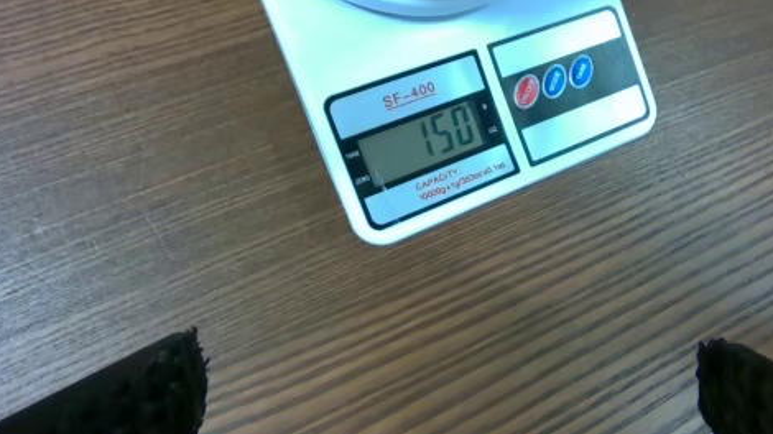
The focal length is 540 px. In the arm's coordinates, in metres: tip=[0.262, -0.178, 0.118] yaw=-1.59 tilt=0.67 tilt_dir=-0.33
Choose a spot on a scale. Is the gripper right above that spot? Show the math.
Scale: at (469, 78)
Going straight down, the gripper lands at: (387, 314)
Gap right in the picture ≈ 0.028 m
Gap up in the picture ≈ 0.098 m
Picture right, in the arm's axes = (cos(yaw), sin(yaw)) = (cos(-1.59), sin(-1.59)) = (-0.019, -1.000)
Picture up, in the arm's axes = (-sin(yaw), cos(yaw)) = (1.000, -0.019)
Move = gap right * picture right + gap up * picture up = 0.028 * (-0.019, -1.000) + 0.098 * (1.000, -0.019) = (0.097, -0.030) m
Target = tip + move = (0.262, -0.178) + (0.097, -0.030) = (0.359, -0.208) m
Length of the move = sqrt(0.097^2 + (-0.030)^2) = 0.102 m
Lined up (within 0.02 m)? 0.102 >= 0.02, so no
